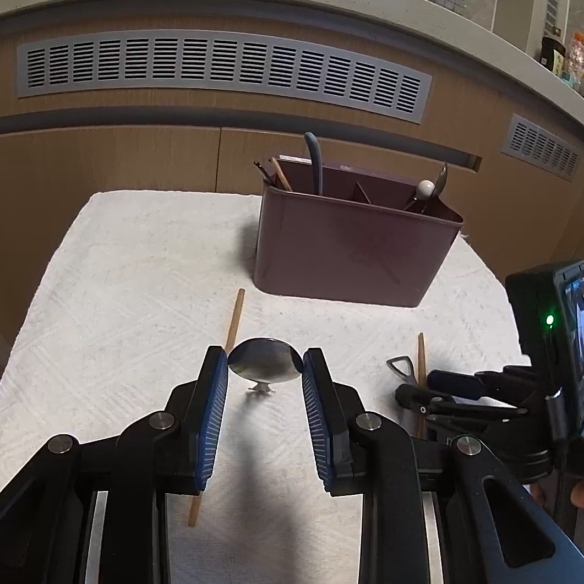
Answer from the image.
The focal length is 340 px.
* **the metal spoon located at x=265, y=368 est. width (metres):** 0.025
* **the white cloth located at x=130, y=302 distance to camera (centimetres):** 28.0
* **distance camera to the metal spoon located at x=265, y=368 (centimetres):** 13.3
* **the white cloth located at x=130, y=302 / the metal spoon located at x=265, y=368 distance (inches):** 7.4
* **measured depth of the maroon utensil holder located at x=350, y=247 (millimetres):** 283
